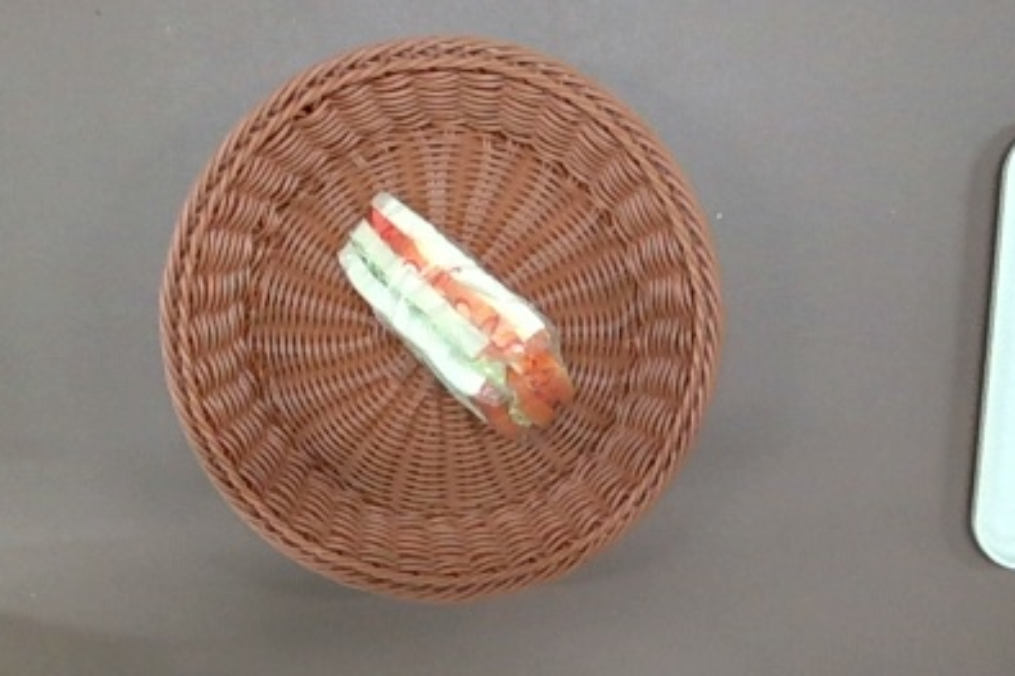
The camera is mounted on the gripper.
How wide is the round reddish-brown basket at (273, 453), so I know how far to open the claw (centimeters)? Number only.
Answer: 29.3
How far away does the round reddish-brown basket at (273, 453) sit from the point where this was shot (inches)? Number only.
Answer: 22.2
